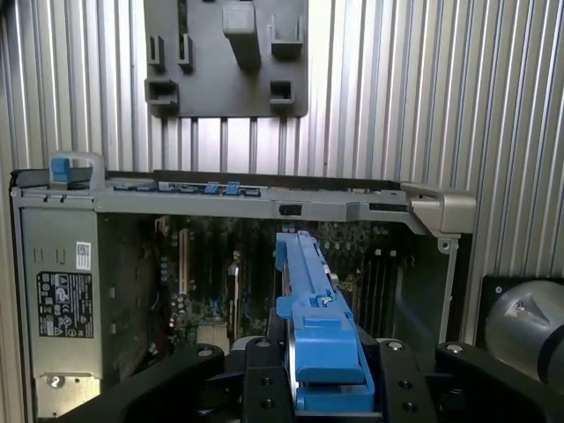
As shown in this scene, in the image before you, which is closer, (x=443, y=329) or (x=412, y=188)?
(x=443, y=329)

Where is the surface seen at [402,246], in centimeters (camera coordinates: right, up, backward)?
(16.3, -4.0, -47.0)

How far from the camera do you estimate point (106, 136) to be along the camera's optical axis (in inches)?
18.25

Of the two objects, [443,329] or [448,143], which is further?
[448,143]

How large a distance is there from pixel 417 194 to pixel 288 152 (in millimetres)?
178

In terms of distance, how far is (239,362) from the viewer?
0.115m

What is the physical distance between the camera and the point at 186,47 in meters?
0.427

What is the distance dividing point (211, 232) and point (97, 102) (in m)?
0.228

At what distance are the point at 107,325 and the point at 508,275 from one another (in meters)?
0.535

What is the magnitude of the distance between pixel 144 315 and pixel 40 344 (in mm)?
125

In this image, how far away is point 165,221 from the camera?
1.507 ft

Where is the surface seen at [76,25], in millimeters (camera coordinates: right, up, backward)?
(-265, 247, -446)

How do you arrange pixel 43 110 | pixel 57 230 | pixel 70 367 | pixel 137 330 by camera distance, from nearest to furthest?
pixel 57 230 < pixel 70 367 < pixel 137 330 < pixel 43 110

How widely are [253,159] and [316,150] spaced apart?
0.087m

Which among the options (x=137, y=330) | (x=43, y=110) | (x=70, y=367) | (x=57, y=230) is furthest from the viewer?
(x=43, y=110)

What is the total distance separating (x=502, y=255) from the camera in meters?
0.506

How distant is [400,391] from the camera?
8.7 cm

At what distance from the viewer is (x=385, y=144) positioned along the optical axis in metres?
0.474

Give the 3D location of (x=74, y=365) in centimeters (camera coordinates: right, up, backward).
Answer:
(-20.0, -14.4, -33.4)

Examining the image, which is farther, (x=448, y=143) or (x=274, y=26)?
(x=448, y=143)

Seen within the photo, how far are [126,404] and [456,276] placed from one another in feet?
1.065

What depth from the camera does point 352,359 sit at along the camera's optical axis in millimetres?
103

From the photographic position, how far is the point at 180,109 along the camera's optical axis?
45.6cm
